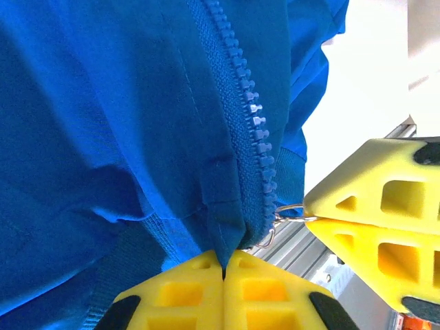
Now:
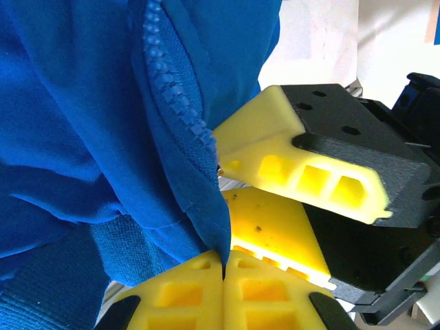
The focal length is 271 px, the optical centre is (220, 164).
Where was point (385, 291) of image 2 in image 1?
out of view
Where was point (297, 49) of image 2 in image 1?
[344, 94]
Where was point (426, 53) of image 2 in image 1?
out of view
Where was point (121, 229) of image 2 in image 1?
hidden
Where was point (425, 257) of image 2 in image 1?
out of view
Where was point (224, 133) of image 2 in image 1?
moved
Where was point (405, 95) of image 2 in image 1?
out of view
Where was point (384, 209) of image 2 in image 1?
out of view
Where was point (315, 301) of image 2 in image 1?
on the gripper
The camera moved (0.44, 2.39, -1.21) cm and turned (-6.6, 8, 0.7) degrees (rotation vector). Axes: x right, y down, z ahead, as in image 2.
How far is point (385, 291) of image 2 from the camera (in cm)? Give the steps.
Same point in image 1: out of view, so can't triangulate
Depth ≈ 10.9 cm
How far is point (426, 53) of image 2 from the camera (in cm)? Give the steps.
Same point in image 1: out of view, so can't triangulate
Depth ≈ 53.8 cm
